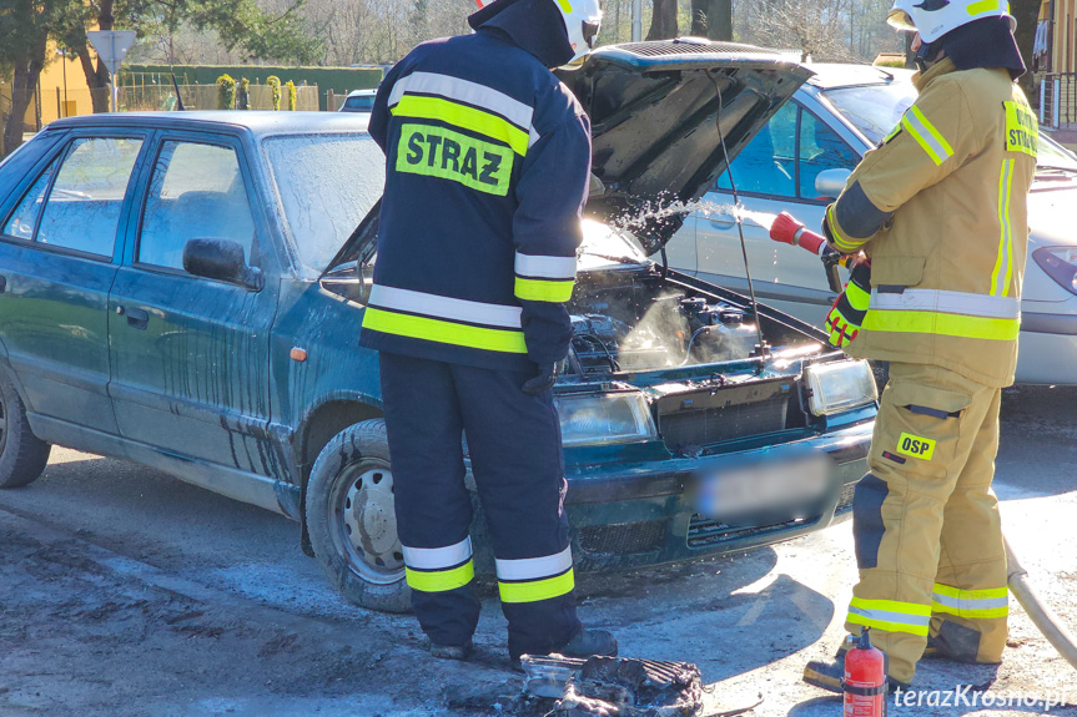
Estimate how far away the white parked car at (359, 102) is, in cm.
1192.2
